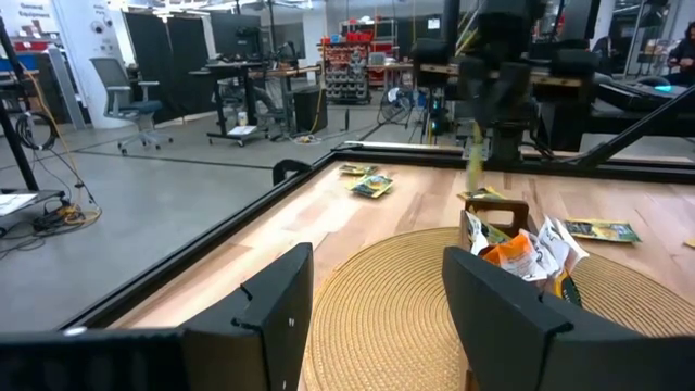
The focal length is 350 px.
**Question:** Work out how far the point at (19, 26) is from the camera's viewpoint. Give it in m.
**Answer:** 3.49 metres.

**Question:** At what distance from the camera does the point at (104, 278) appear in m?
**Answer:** 1.75 metres.

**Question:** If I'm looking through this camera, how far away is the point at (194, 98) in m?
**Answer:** 4.31 metres.

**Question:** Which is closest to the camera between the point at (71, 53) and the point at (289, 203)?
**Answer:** The point at (289, 203).

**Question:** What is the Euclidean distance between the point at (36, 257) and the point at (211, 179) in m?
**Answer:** 1.22 metres.

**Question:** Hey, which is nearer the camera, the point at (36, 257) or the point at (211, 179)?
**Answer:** The point at (36, 257).

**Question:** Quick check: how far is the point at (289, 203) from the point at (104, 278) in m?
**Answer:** 1.67 metres.

